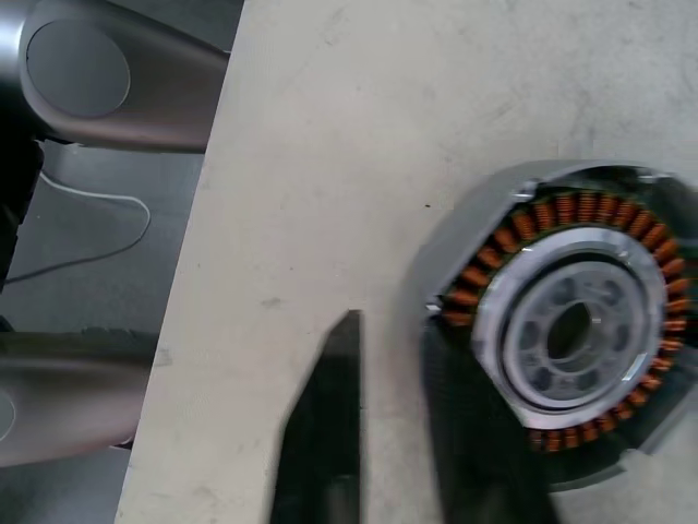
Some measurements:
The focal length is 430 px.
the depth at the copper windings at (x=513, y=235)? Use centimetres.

9 cm

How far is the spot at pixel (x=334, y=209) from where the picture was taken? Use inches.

5 in

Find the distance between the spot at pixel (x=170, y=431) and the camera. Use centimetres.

12 cm

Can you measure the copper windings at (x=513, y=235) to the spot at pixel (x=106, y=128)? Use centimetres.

26 cm

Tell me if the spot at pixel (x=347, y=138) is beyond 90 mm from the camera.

yes

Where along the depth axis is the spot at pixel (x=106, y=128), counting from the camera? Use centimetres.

27 cm

